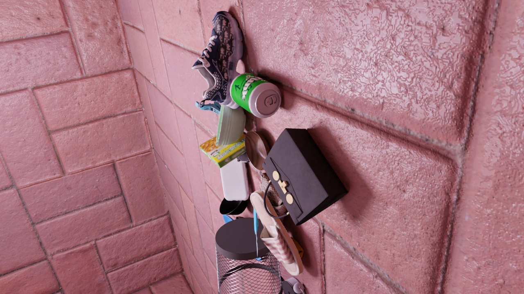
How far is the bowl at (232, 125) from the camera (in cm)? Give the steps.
Edges: (225, 105), (219, 145)
Physical size across the view ≈ 12.5 cm
Apparent size = √((225 − 219)² + (145 − 105)²) = 40 px
Focal length ≈ 380 px
Distance = focal length × physical size ÷ apparent size = 380 × 12.5 ÷ 40 = 118.8 cm
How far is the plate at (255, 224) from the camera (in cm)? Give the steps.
Edges: (222, 214), (261, 260)
Physical size across the view ≈ 22.5 cm
Apparent size = √((261 − 222)² + (260 − 214)²) = 60 px
Distance = focal length × physical size ÷ apparent size = 380 × 22.5 ÷ 60 = 142.5 cm
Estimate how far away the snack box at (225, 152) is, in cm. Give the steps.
Edges: (208, 157), (244, 134)
Physical size across the view ≈ 13.7 cm
Apparent size = √((244 − 208)² + (157 − 134)²) = 43 px
Distance = focal length × physical size ÷ apparent size = 380 × 13.7 ÷ 43 = 121.1 cm
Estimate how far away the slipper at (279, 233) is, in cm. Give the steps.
Edges: (250, 195), (297, 275)
Physical size across the view ≈ 26.3 cm
Apparent size = √((297 − 250)² + (275 − 195)²) = 93 px
Distance = focal length × physical size ÷ apparent size = 380 × 26.3 ÷ 93 = 107.5 cm
